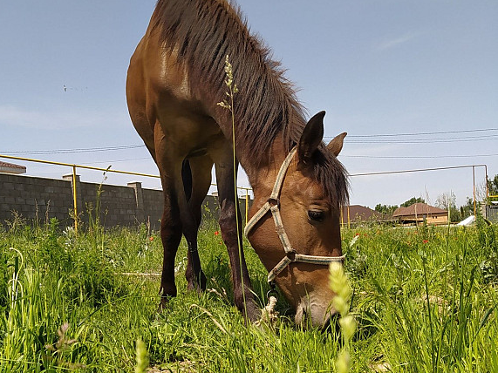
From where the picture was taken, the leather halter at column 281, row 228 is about 1.69m away.
